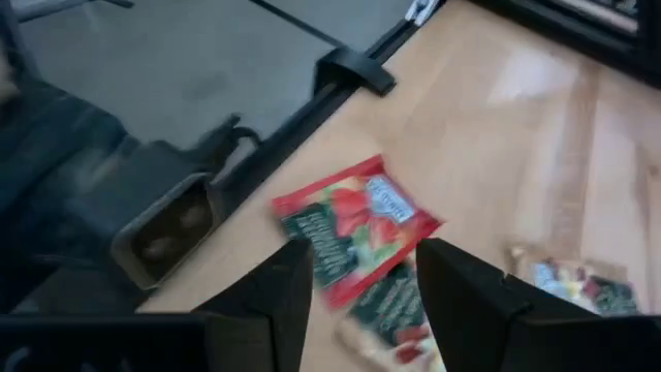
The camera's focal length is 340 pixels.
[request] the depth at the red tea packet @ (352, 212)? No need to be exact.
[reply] 187 millimetres.
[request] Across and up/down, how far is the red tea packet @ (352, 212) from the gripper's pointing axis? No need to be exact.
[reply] Right: 1 millimetre / down: 22 millimetres.
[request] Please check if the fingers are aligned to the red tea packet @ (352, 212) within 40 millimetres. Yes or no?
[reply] Yes.
